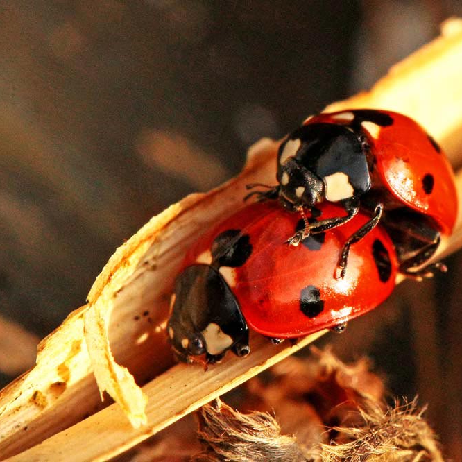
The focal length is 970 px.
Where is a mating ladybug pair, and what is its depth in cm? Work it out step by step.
Position in the image: (317, 236)
Opposite edges: (173, 347), (435, 145)
Size in the image = sqrt((435 - 173)**2 + (347 - 145)**2) = 331 px
Actual size ~ 1.0 cm
Distance = focal length * actual size / size in the image = 970 * 1.0 / 331 = 2.9 cm
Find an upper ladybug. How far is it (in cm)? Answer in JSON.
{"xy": [370, 180], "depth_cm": 3.0}
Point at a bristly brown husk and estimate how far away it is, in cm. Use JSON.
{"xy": [354, 439], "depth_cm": 2.8}
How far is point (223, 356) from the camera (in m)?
0.03
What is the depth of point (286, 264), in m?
0.03
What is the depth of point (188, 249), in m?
0.03
